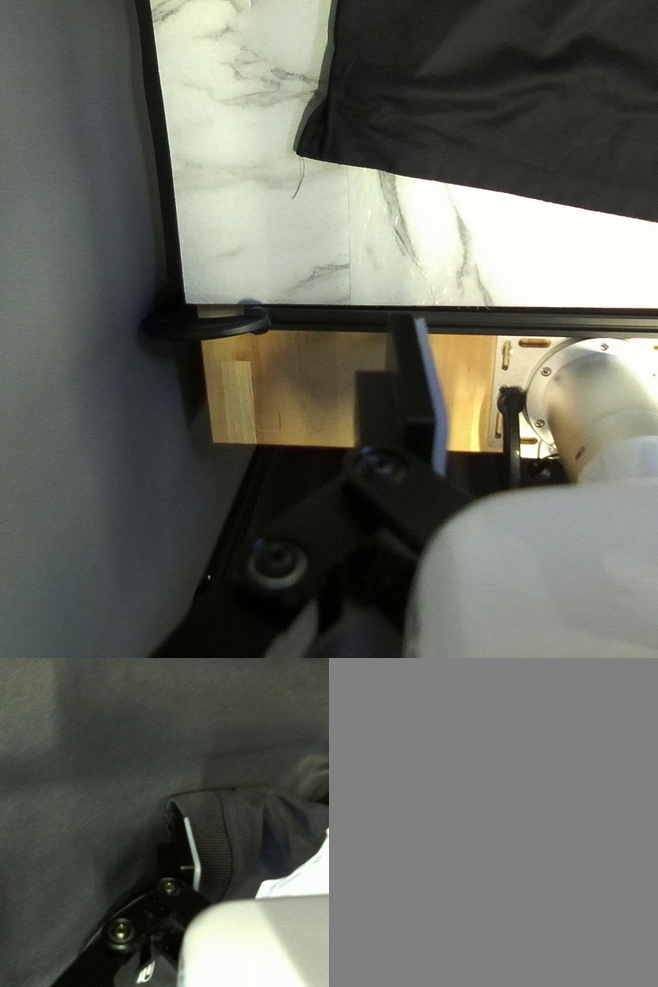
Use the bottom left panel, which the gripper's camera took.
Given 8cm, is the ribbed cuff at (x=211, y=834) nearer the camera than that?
no
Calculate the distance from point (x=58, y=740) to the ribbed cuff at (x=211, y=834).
8.3cm
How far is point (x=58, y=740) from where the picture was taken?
11.6cm
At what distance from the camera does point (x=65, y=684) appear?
10.8cm
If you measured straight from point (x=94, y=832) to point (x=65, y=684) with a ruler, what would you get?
6.8cm
